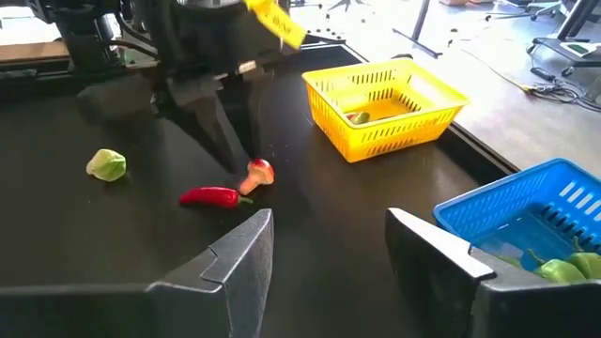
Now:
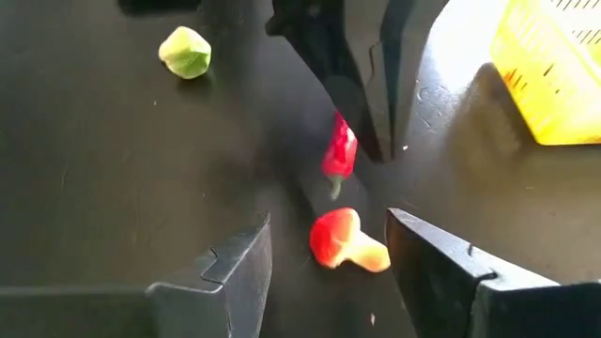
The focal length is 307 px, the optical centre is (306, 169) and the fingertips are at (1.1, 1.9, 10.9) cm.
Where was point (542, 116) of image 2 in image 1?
[342, 147]
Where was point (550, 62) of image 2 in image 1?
[332, 118]
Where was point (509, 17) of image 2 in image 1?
[311, 99]
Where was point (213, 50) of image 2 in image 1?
[127, 159]
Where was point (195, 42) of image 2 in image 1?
[113, 156]
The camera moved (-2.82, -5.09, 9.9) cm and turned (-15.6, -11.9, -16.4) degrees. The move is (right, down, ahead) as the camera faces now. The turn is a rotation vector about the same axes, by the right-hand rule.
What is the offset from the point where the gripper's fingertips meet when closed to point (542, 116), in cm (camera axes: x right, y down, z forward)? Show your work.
In image 1: (342, 147)
Lens distortion: small
Without the rotation = (342, 147) rotated by (15.6, 11.9, 16.4) degrees = (431, 79)
Disparity in x = 431 - 542 = -111 px
Pixels from centre = 431 - 306 = 125 px
Depth = (focal length * move right - pixels from centre * move ahead) / disparity = (307 * (-2.82) - 125 * 9.9) / (-111) = (-865.74 - 1237.5) / (-111) = -2103.24 / (-111) = 18.9 cm
Right of the camera ≈ 14.7 cm
Down from the camera ≈ -3.3 cm
From the fingertips = (right, down, depth) - fingertips = (14.7, -3.3, 18.9) - (1.1, 1.9, 10.9) = (13.6, -5.2, 8.0) cm
Is that point where the fingertips would close? no
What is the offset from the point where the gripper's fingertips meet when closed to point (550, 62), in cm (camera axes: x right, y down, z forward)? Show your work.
In image 1: (332, 118)
Lens distortion: small
Without the rotation = (332, 118) rotated by (15.6, 11.9, 16.4) degrees = (432, 43)
Disparity in x = 432 - 550 = -118 px
Pixels from centre = 432 - 306 = 126 px
Depth = (focal length * move right - pixels from centre * move ahead) / disparity = (307 * (-2.82) - 126 * 9.9) / (-118) = (-865.74 - 1247.4) / (-118) = -2113.14 / (-118) = 17.9 cm
Right of the camera ≈ 14.4 cm
Down from the camera ≈ -6.4 cm
From the fingertips = (right, down, depth) - fingertips = (14.4, -6.4, 17.9) - (1.1, 1.9, 10.9) = (13.3, -8.3, 7.0) cm
Is that point where the fingertips would close? no
